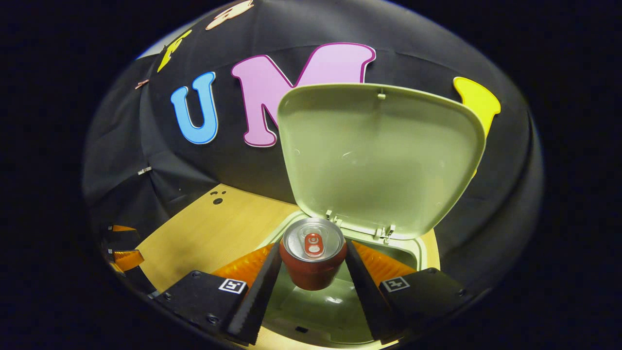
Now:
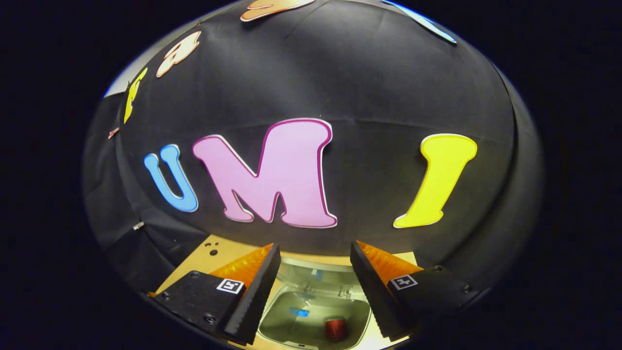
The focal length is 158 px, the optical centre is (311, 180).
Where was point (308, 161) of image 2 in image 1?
[351, 72]
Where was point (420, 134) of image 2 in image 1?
[451, 75]
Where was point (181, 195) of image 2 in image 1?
[202, 124]
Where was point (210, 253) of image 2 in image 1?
[213, 201]
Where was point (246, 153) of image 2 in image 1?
[287, 70]
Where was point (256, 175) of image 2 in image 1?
[294, 85]
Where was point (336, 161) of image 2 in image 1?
[377, 79]
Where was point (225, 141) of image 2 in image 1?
[270, 58]
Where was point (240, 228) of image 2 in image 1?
[255, 165]
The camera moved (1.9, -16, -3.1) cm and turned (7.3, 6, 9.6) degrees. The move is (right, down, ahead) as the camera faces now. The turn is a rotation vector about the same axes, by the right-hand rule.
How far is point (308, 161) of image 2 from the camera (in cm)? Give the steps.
In image 1: (351, 72)
Lens distortion: too large to triangulate
Estimated depth ≈ 29.2 cm
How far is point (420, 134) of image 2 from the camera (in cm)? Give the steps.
In image 1: (451, 75)
Lens distortion: too large to triangulate
Estimated depth ≈ 22.0 cm
